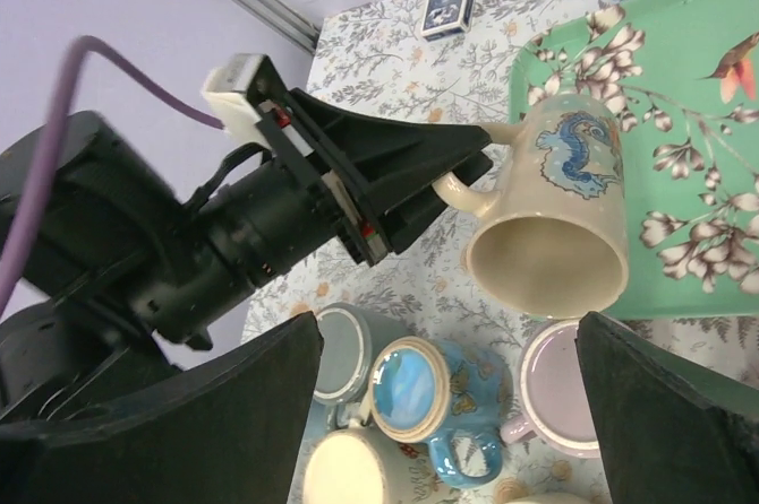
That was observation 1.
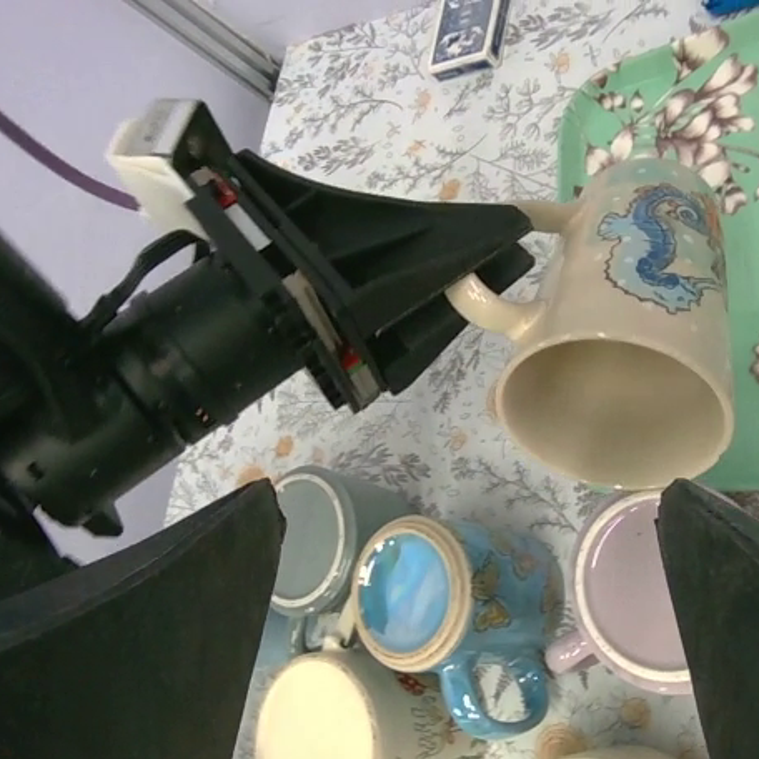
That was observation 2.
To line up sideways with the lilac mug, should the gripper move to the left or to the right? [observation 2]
right

